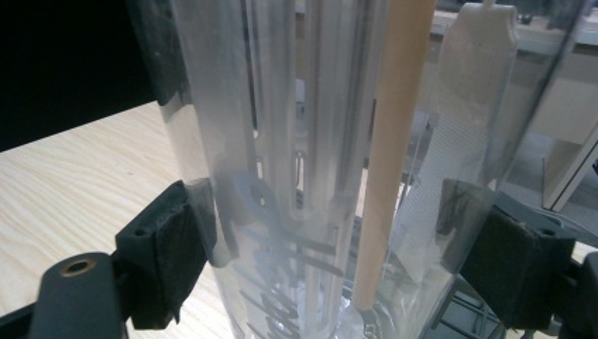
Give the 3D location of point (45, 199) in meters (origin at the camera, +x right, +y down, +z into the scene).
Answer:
(-0.291, 0.035, 0.350)

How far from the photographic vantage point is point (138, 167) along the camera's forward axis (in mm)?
407

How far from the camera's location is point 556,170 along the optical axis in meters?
1.422

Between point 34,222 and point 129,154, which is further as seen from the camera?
point 129,154

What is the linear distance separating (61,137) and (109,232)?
0.819 ft

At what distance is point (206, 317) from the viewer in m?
0.246

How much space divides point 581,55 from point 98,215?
1.547m

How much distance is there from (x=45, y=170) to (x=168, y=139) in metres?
0.157

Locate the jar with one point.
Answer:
(310, 163)

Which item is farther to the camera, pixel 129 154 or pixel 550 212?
pixel 550 212

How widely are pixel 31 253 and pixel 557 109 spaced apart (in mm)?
1635

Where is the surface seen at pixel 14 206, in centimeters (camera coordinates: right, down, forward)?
(-31.6, 4.2, 33.9)

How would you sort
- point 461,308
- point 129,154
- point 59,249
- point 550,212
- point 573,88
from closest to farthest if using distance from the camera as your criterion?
point 461,308 < point 59,249 < point 129,154 < point 573,88 < point 550,212

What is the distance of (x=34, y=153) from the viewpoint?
426mm

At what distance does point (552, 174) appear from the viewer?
145.4 centimetres

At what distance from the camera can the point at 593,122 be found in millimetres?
1185

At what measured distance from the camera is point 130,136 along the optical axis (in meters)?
0.471

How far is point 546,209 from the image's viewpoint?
1.403m
